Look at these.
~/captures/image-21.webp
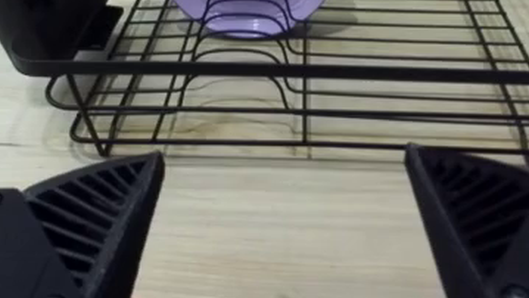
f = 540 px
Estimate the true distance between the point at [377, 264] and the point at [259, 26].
26.6 centimeters.
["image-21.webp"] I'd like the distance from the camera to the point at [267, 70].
32.3 centimeters.
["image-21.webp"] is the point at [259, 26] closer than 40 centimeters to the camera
No.
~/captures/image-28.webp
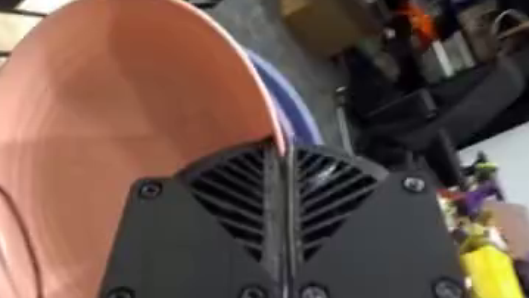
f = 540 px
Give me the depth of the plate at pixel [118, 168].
24.2 centimeters.
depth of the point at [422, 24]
318.6 centimeters.
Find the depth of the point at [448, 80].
298.2 centimeters.
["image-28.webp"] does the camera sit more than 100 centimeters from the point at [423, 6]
Yes.
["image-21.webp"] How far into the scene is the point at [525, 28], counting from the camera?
51.4 centimeters.
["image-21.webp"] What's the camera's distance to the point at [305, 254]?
34.0 centimeters.
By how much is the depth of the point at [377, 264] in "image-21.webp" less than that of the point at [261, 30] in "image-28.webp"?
225.2 centimeters.
